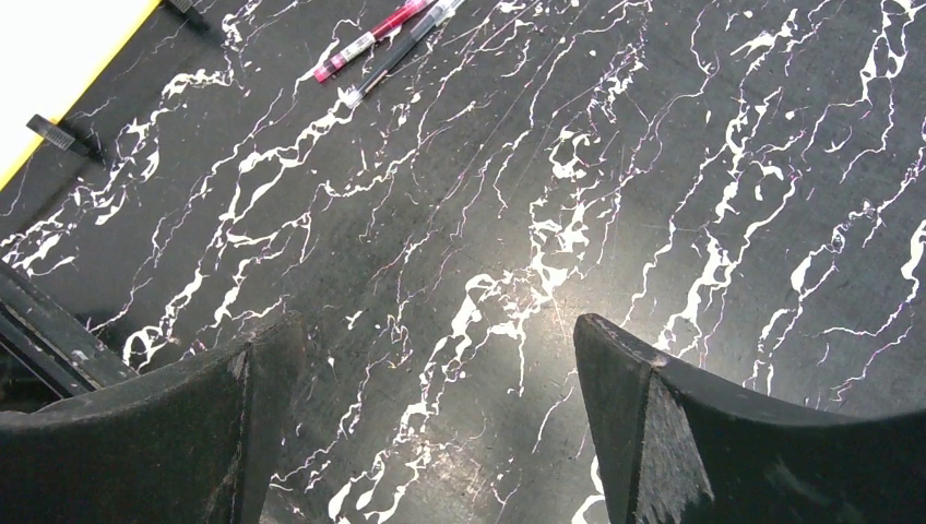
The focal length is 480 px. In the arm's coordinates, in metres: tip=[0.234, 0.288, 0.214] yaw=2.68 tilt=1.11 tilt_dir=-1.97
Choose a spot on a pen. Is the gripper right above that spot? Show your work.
Pen: pixel (329, 68)
Going straight down, the gripper lands at: (484, 355)
Gap right in the picture ≈ -0.123 m
Gap up in the picture ≈ 0.235 m
Picture right, in the arm's axes = (cos(yaw), sin(yaw)) = (cos(2.68), sin(2.68)) = (-0.895, 0.445)
Picture up, in the arm's axes = (-sin(yaw), cos(yaw)) = (-0.445, -0.895)
Move = gap right × picture right + gap up × picture up = -0.123 × (-0.895, 0.445) + 0.235 × (-0.445, -0.895) = (0.006, -0.265) m
Target = tip + move = (0.234, 0.288) + (0.006, -0.265) = (0.240, 0.023) m
Distance to move = √(0.006² + (-0.265)²) = 0.265 m
Lined up (within 0.02 m)? 0.265 ≥ 0.02, so no
